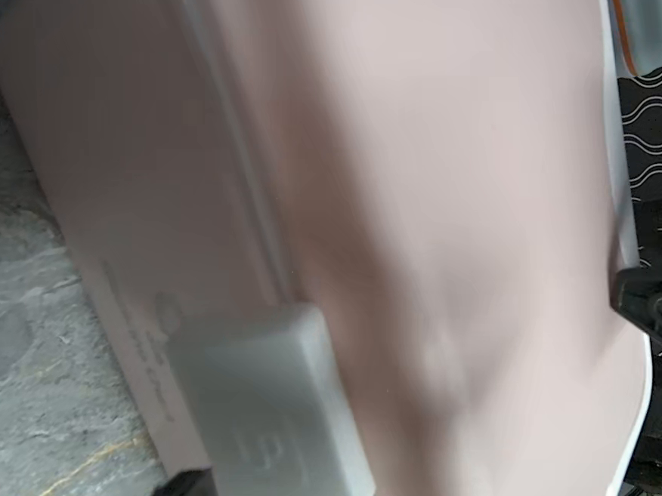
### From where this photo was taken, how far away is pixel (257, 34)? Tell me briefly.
About 8.7 centimeters.

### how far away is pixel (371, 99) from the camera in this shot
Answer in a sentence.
It's about 8.9 centimeters away.

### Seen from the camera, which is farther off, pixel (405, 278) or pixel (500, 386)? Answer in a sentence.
Pixel (500, 386) is more distant.

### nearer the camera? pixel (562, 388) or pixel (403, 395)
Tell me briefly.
Pixel (403, 395).

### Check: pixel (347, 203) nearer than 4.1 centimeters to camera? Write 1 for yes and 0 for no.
0

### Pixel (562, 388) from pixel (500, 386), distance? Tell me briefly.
Just about 3.9 centimeters.

